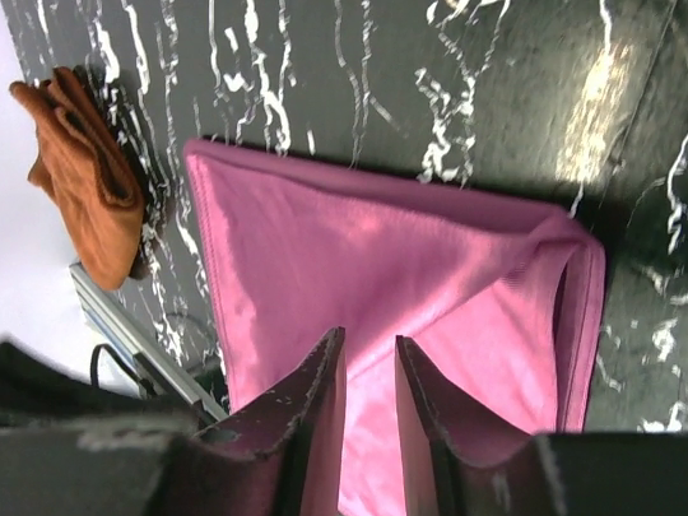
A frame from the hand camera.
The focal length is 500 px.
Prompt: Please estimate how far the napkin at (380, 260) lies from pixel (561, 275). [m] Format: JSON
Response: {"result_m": 0.08}

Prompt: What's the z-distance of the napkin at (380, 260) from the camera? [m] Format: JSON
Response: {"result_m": 0.21}

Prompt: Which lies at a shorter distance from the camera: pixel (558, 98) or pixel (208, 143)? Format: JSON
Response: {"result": "pixel (558, 98)"}

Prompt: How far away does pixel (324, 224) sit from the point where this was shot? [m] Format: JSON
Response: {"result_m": 0.23}

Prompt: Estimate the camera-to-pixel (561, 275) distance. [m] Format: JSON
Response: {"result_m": 0.15}

